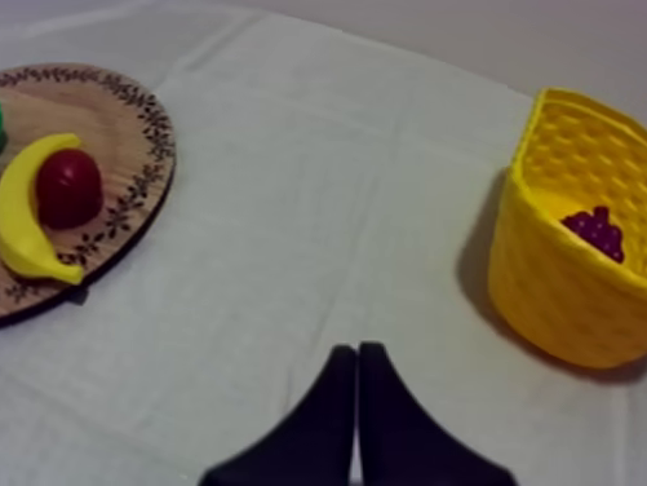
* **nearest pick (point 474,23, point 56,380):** Point 56,380.
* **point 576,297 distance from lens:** 10.4 in.
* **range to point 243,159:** 15.6 in.
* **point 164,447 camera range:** 9.3 in.
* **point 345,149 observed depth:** 17.0 in.
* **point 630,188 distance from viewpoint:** 15.6 in.
